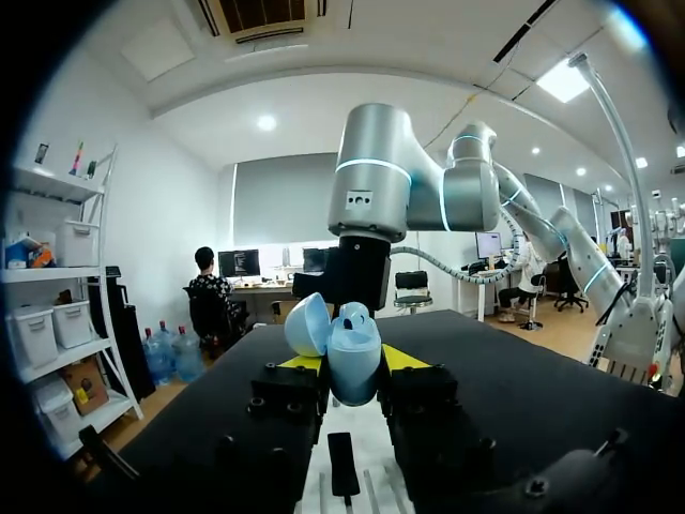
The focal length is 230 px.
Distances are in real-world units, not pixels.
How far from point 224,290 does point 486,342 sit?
2.05m

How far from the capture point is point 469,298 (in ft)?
8.97

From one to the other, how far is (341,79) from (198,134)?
1.70 metres

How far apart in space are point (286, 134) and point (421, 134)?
165.5 centimetres

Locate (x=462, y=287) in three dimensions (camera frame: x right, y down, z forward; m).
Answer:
(1.451, 0.346, 2.731)

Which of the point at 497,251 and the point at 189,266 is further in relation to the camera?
the point at 497,251

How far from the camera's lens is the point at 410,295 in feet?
7.10

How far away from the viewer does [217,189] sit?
9.285 ft

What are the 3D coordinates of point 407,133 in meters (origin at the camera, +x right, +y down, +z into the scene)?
(0.067, -0.160, 0.243)

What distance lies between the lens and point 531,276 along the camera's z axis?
1.97 m

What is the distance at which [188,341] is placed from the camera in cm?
140.9

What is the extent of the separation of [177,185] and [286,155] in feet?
5.16

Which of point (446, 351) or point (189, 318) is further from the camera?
point (189, 318)

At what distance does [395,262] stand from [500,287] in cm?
174.9

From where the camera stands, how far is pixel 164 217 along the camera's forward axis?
1734 millimetres

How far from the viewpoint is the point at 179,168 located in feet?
6.21

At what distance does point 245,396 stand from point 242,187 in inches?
126.50

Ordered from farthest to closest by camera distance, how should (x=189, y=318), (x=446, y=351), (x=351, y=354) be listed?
(x=189, y=318) → (x=446, y=351) → (x=351, y=354)

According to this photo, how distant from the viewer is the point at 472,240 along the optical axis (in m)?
2.87

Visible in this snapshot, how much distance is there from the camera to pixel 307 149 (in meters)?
2.76

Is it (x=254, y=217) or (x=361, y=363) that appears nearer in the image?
(x=361, y=363)

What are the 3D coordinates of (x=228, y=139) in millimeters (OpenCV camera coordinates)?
(-1493, -1455, 2110)

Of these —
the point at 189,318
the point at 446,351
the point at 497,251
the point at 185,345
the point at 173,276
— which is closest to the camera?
the point at 446,351
